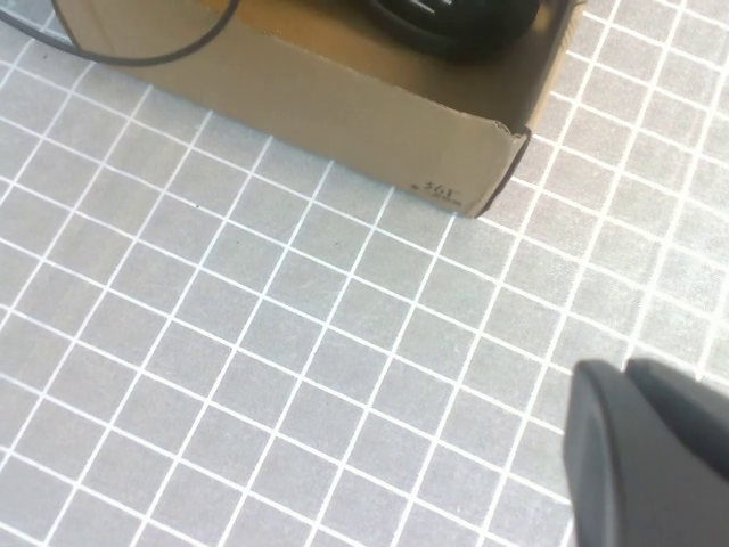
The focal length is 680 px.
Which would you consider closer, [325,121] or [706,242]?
[325,121]

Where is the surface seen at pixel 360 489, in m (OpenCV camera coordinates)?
(0.003, 0.131, 0.431)

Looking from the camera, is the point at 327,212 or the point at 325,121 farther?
the point at 327,212

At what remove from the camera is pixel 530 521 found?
43.0 centimetres

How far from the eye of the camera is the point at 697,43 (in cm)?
54.1

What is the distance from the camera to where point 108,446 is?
43.2 centimetres

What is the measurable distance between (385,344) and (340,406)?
2.01 inches

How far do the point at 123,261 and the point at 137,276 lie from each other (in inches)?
0.56

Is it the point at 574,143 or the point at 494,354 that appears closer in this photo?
the point at 494,354

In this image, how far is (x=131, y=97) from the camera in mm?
502

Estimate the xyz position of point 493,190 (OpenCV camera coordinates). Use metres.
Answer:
(0.090, -0.058, 0.443)

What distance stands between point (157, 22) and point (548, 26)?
0.971 ft

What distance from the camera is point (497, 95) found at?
0.52 metres

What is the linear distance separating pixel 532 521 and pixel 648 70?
34.8 cm

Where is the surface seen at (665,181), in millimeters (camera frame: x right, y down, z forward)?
(226, -73, 504)

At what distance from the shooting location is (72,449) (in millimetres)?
430

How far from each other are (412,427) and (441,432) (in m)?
0.02

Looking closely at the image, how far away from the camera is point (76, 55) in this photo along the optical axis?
1.668 ft

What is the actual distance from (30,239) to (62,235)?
21 mm

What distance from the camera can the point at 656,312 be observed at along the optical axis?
0.47m

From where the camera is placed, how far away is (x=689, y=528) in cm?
6.2
